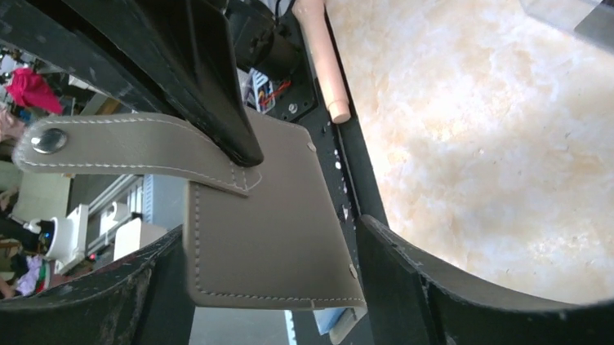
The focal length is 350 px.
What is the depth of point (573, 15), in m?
0.31
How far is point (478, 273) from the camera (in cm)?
31.5
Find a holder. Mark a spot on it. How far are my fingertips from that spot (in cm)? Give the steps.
Where the fingertips would meet: at (281, 222), depth ≈ 14.9 cm
Holder: at (271, 236), depth ≈ 13.6 cm
Ahead = object depth − fingertip depth = 13.6 − 14.9 = -1.3 cm
Right of the fingertips ≈ -0.4 cm
Down from the fingertips ≈ 0.4 cm
Distance = √(ahead² + right² + down²) = √((-1.3)² + (-0.4)² + 0.4²) = 1.4 cm
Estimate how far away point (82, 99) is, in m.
3.28
